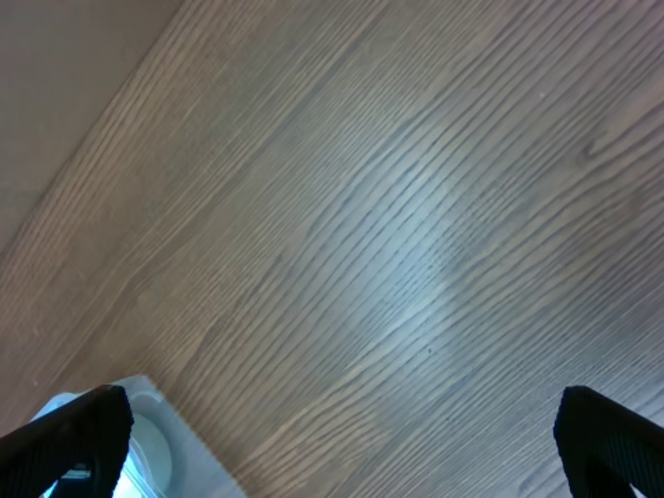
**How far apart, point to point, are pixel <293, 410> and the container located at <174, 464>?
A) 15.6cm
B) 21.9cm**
A

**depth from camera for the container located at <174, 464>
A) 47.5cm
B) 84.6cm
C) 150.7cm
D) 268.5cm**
A

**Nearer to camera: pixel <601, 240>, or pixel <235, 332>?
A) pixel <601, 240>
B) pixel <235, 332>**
A

